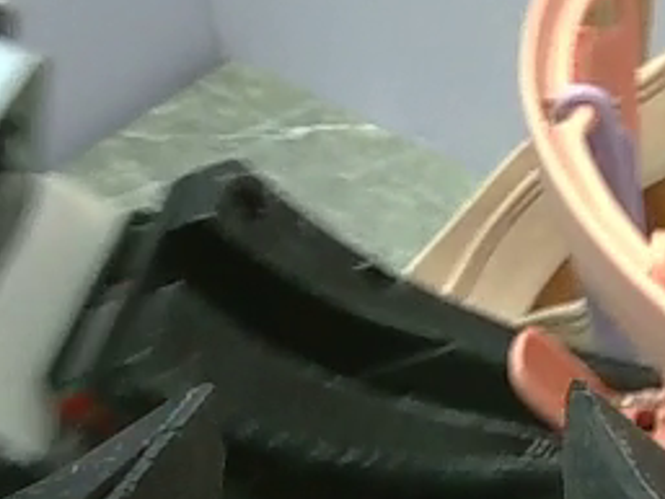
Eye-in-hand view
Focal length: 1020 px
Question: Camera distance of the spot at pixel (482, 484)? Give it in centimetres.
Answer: 19.5 centimetres

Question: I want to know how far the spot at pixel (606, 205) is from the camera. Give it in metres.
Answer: 0.181 metres

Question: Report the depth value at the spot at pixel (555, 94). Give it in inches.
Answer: 8.2 inches

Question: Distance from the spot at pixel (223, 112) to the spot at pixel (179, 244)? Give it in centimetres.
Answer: 71.4 centimetres

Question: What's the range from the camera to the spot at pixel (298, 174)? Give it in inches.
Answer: 32.6 inches

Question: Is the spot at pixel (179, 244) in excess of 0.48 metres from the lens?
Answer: No

